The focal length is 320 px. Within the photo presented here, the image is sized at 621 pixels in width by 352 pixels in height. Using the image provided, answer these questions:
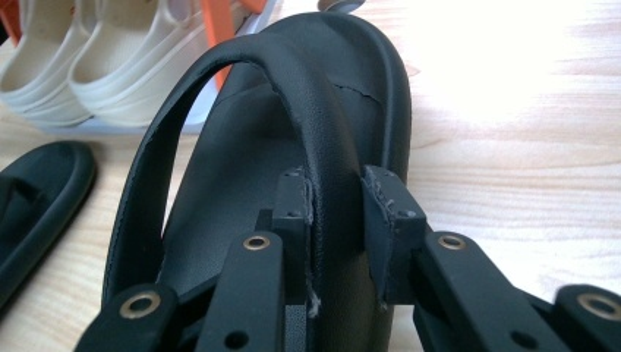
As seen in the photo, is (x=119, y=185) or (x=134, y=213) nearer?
(x=134, y=213)

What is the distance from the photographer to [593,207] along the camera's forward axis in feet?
0.53

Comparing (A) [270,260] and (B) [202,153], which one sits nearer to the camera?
(A) [270,260]

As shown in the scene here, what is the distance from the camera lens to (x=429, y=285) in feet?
0.22

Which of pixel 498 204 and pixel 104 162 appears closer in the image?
pixel 498 204

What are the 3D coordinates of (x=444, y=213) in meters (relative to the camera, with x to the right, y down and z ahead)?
(0.077, 0.022, 0.182)

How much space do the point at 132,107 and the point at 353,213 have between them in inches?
8.94

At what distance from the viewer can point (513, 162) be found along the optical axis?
0.609 feet

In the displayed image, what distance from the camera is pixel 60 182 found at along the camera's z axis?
26.0cm

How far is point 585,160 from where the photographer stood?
175mm

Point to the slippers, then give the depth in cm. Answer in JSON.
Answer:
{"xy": [94, 60], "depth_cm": 27.1}

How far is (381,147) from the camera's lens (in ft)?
0.44

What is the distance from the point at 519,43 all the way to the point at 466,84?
5.1cm

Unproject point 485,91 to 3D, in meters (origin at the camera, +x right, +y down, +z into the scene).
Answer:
(0.119, -0.057, 0.214)

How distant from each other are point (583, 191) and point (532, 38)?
121mm

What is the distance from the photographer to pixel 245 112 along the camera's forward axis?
0.19 metres

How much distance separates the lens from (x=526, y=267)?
0.16m

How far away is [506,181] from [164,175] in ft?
0.65
